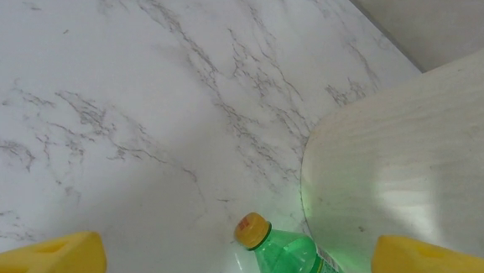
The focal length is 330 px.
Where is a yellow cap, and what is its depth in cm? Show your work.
Position in the image: (252, 230)
Edge pixels: (241, 244), (262, 217)
Size in pixels = sqrt((262 - 241)^2 + (244 - 217)^2) = 34 px
True size ≈ 3.0 cm
Depth = focal length * true size / size in pixels = 330 * 3.0 / 34 = 29.1 cm
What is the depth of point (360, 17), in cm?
50.4
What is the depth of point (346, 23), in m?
0.48
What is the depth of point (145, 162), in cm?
27.5
